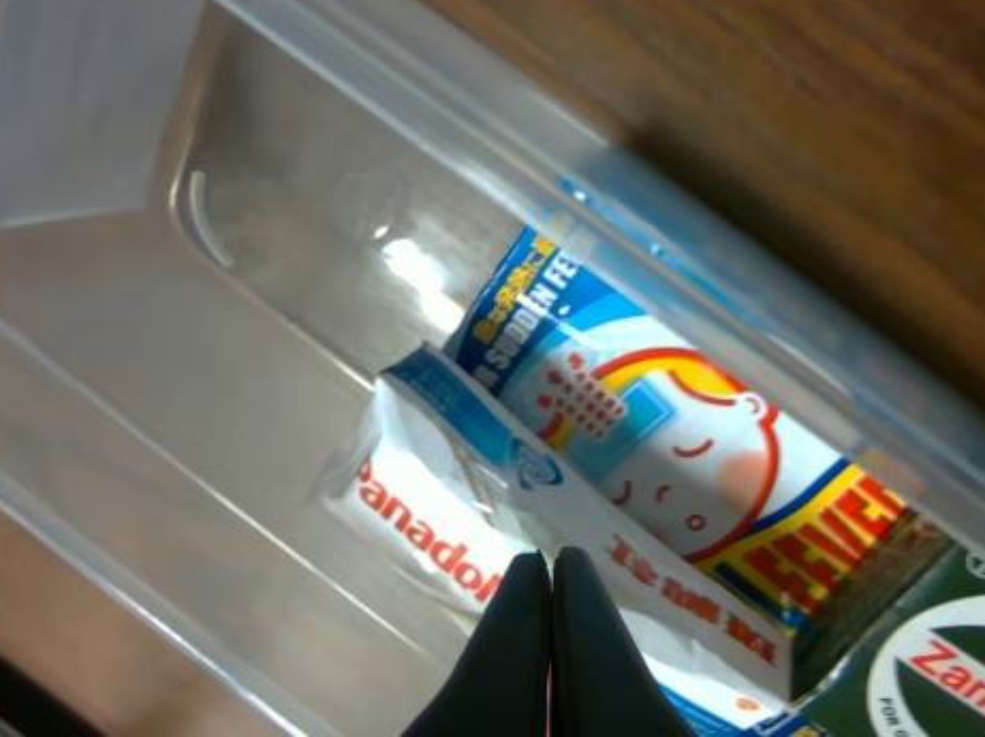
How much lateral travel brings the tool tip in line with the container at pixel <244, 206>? 0.100 m left
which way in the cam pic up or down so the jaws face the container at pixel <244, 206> up
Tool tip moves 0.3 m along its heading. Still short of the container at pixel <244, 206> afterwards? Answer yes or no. no
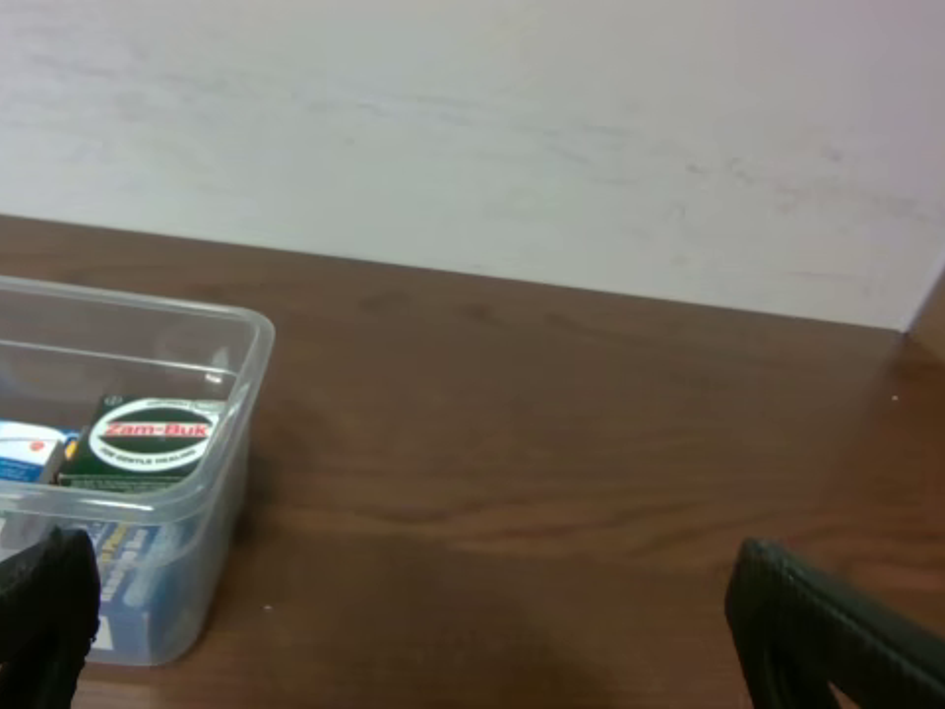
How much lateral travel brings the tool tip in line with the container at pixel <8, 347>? 0.188 m left
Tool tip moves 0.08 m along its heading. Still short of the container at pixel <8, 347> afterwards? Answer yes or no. yes
